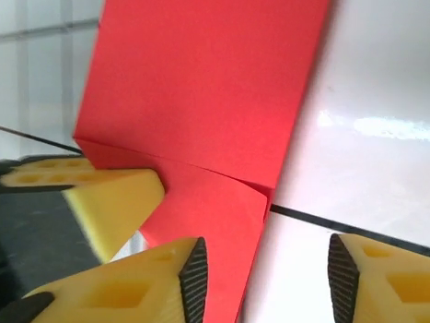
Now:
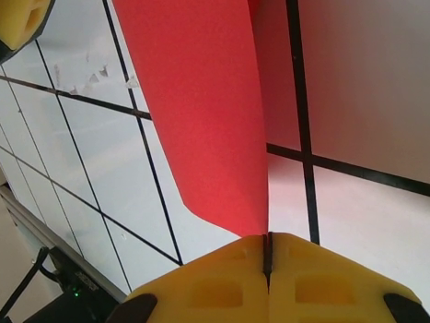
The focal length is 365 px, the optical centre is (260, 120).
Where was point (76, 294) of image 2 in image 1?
out of view
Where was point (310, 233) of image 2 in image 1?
out of view
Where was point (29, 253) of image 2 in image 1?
out of view
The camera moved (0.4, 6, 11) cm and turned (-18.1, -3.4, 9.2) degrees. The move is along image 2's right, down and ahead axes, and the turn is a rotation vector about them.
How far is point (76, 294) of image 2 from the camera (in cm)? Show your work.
Match in image 1: out of view, so can't triangulate
Estimated depth ≈ 39.6 cm
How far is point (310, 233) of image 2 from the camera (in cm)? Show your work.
Match in image 1: out of view, so can't triangulate
Estimated depth ≈ 13.2 cm
